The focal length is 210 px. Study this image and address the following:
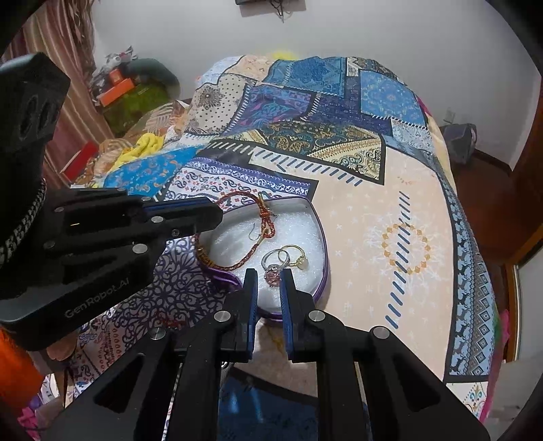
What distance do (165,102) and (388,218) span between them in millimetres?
1918

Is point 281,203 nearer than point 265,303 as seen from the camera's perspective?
No

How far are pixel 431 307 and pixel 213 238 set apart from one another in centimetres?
19.6

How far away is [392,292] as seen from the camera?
14.2 centimetres

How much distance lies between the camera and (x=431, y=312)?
0.122m

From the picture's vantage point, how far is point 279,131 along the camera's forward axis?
0.866 ft

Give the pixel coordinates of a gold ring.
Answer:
[295, 256]

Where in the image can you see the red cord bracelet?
[253, 217]

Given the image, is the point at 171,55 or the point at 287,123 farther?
the point at 171,55

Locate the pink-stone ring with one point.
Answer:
(272,273)

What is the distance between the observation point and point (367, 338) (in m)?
0.065

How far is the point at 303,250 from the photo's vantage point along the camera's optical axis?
149mm

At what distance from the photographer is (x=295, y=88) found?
0.522 metres

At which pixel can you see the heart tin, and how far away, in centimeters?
(321, 237), 15.0 centimeters

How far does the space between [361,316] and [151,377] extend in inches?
5.70

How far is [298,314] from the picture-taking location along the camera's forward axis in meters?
0.081

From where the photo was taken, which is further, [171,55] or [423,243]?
[171,55]

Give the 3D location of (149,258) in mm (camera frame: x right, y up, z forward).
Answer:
(-48, -14, 78)

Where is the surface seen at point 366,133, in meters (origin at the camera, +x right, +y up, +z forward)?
(0.154, 0.139, 0.270)

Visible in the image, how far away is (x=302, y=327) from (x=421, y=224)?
182 millimetres

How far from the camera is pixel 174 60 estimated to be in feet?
3.896
